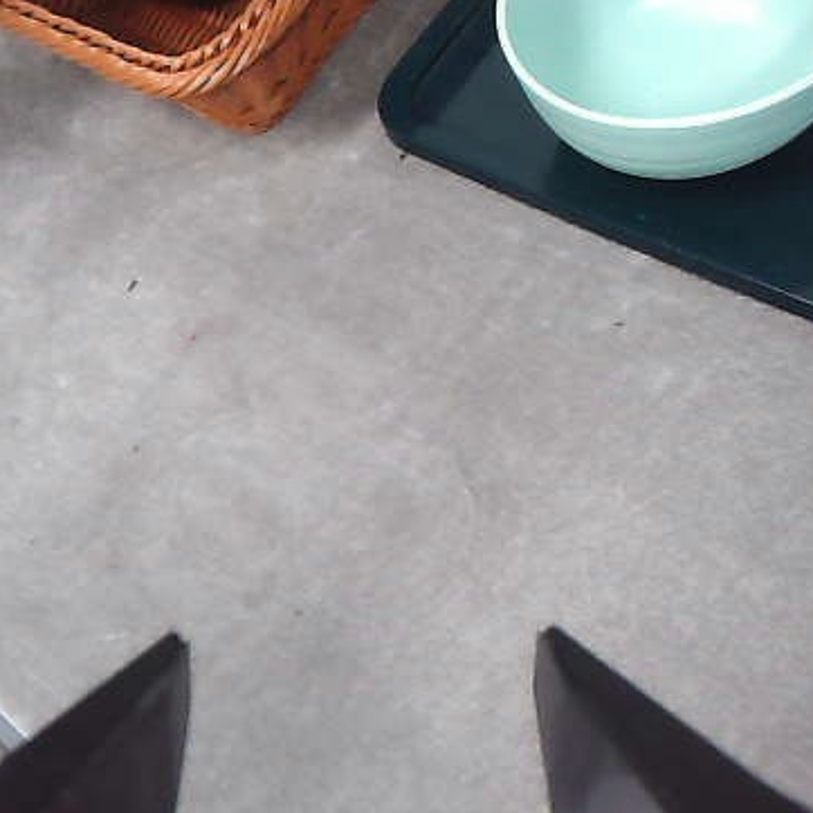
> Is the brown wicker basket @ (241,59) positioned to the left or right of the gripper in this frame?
Left!
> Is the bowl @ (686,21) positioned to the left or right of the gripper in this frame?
Right!
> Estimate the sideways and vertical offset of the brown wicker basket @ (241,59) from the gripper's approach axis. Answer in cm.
Move the gripper 4.3 cm left and 6.1 cm up.
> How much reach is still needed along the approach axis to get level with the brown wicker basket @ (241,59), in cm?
Around 28.9 cm forward.
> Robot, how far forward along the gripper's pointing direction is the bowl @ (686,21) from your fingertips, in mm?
Roughly 296 mm ahead of the tips.
